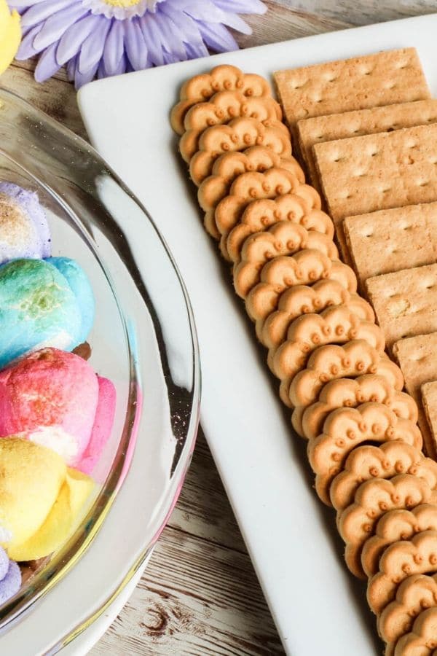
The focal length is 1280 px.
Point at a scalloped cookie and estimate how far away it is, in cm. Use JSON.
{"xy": [355, 399], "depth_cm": 52.2}
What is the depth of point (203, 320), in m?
0.548
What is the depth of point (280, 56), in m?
0.588
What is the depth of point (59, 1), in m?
0.588
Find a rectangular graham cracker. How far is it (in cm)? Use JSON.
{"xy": [350, 84], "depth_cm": 58.5}
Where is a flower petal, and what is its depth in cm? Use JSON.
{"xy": [93, 47], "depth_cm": 59.1}
